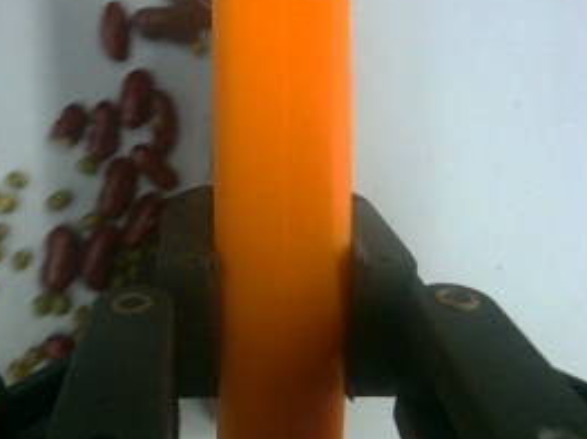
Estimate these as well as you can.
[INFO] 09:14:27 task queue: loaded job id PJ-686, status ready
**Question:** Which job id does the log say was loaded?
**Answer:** The log says job id PJ-686 was loaded.

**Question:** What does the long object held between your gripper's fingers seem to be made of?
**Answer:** It seems to be made of smooth, shiny plastic.

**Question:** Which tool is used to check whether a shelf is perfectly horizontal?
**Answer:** A spirit level

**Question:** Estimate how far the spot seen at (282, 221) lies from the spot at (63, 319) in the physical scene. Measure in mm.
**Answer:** ~79 mm

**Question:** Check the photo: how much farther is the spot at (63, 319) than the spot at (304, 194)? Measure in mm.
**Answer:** The gap is 49 mm.

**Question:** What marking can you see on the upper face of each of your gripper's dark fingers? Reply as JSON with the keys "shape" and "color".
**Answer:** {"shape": "ring", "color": "brownish"}

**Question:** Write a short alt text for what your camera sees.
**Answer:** Gripper holding orange bar near scattered beans

